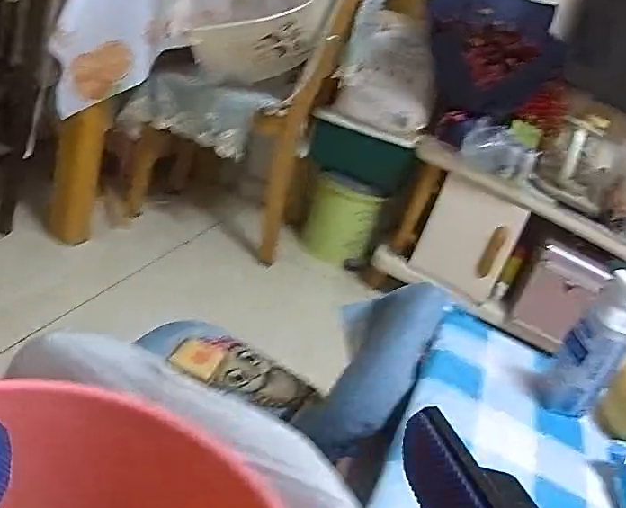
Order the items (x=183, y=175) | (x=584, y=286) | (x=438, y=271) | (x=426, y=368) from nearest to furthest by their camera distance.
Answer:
1. (x=426, y=368)
2. (x=584, y=286)
3. (x=438, y=271)
4. (x=183, y=175)

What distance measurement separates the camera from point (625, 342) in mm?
419

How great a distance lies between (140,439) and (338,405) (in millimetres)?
205

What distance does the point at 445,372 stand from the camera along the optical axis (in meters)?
0.457

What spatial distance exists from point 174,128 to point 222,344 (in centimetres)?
84.5

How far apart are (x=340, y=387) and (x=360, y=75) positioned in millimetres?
1272

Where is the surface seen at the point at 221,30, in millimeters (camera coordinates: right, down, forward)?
(-179, -479, 1097)

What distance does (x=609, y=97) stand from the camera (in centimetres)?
144.9

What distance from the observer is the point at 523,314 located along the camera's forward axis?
4.654ft

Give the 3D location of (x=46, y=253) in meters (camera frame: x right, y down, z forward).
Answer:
(-0.638, -0.005, 1.219)

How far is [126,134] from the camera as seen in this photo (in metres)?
1.503

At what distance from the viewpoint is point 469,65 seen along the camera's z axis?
1.348 metres

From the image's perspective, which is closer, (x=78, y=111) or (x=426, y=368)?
(x=426, y=368)

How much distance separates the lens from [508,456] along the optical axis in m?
0.378

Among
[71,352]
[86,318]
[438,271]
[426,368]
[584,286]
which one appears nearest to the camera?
[71,352]

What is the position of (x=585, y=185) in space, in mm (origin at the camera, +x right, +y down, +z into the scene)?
(775, -191, 1410)

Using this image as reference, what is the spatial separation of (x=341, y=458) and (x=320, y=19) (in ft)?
3.515

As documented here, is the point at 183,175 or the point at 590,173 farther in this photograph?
the point at 183,175

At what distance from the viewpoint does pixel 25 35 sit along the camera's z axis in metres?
1.016

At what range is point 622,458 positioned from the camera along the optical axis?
37.7 cm

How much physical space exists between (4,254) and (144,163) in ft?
1.652

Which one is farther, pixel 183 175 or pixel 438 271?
pixel 183 175

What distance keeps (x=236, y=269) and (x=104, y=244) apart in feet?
1.157
